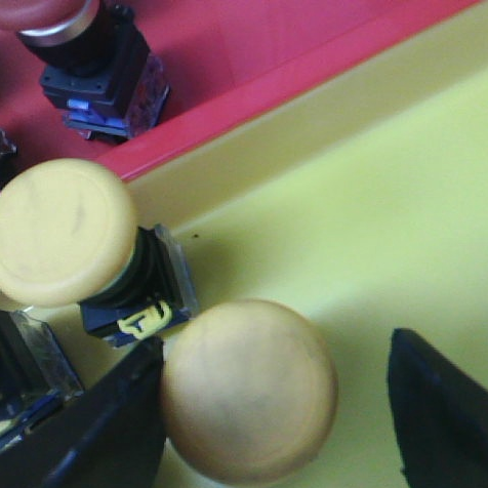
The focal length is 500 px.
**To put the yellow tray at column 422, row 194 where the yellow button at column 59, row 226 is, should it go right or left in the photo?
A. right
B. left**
B

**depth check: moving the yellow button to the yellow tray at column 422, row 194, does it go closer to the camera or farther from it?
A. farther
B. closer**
A

